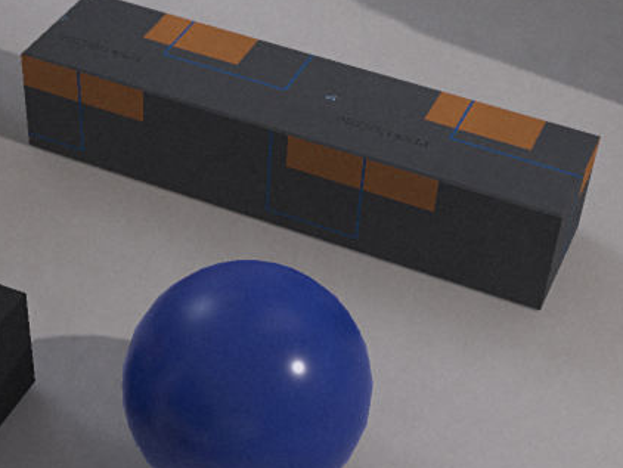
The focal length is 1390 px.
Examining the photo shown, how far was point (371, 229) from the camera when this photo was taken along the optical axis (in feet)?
1.49

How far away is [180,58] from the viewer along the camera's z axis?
0.47 m

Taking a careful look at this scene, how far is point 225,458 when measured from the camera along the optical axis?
1.112 ft

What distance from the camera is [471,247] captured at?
44.2cm

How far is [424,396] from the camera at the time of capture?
0.41 metres

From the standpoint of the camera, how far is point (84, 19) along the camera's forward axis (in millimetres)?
487

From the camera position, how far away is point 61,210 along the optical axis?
47.0 centimetres

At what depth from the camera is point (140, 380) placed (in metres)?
0.35
